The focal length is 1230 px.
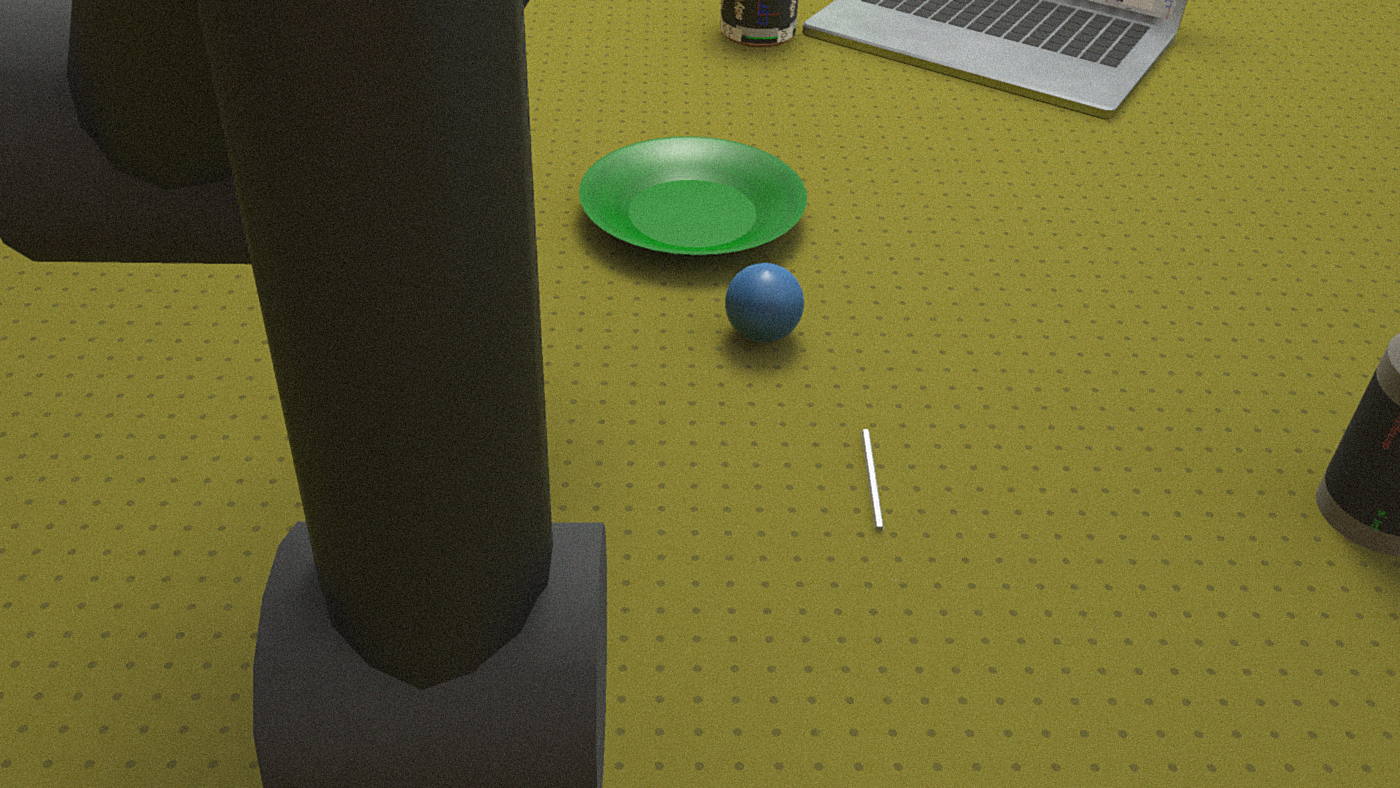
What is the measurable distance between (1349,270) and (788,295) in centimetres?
44.3

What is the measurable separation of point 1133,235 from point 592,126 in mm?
448

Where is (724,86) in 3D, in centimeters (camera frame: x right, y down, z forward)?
(2.2, -27.8, 111.2)

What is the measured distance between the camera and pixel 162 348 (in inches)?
31.35

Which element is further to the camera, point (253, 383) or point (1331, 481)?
point (253, 383)

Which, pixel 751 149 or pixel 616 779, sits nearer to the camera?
pixel 616 779

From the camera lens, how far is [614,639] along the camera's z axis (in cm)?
62.7

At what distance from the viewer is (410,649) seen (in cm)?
34.7

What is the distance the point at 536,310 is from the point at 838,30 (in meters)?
0.940

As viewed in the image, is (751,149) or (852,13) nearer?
(751,149)

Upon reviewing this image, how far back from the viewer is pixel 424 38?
0.249 meters

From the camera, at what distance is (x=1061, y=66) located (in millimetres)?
1140

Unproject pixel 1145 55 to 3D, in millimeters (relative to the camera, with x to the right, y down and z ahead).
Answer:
(422, -320, 1164)

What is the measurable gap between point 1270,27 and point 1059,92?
1.058 feet

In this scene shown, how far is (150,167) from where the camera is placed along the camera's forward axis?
38.1 centimetres

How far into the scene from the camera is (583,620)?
1.193ft

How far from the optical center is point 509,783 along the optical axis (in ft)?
1.204
